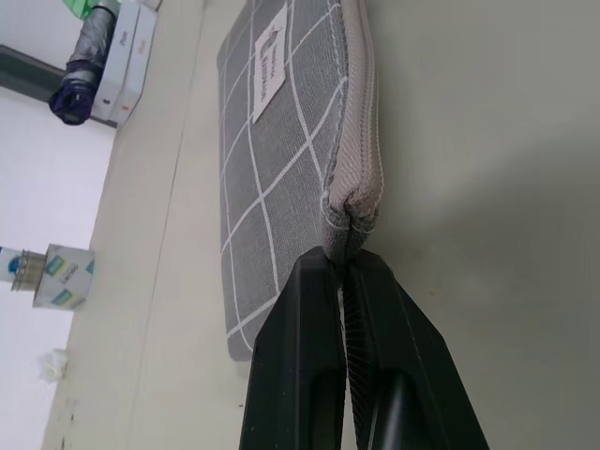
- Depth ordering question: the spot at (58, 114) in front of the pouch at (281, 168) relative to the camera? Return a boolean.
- false
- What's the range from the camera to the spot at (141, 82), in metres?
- approx. 0.555 m
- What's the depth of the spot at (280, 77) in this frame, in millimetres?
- approx. 154 mm
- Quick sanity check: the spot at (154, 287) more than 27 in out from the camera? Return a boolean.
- false
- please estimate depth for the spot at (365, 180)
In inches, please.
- approx. 3.3 in
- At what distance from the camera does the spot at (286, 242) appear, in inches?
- approx. 5.1 in
